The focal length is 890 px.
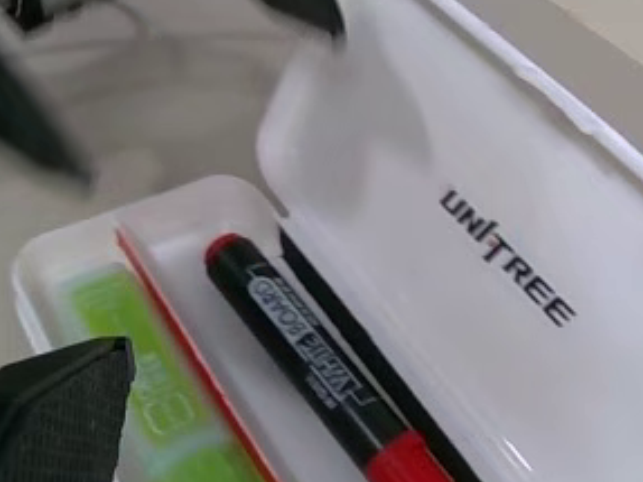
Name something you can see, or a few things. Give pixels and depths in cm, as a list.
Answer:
- red marker [332,386]: 24.8 cm

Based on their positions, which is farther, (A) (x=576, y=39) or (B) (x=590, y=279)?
(A) (x=576, y=39)

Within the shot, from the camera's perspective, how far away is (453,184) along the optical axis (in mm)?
258

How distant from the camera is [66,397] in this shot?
8.4 cm

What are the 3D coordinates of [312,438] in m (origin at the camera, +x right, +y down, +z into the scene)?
(-0.002, 0.056, 0.248)

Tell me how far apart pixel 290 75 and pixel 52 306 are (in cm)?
10.8

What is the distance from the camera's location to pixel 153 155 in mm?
351

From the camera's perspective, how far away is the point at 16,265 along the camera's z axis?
28.5cm

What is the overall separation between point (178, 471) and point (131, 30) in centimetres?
23.6

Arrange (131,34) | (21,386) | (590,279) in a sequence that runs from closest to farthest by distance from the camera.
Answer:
(21,386), (590,279), (131,34)

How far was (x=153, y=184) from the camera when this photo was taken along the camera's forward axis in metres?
0.339

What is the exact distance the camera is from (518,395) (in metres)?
0.240

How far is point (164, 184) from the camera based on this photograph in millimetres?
340

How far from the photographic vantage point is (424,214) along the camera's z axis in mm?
266

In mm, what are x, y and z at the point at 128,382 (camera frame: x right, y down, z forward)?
(-22, 17, 104)

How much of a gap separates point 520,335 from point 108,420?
166 mm

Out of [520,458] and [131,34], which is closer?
[520,458]

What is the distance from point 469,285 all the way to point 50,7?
151 millimetres
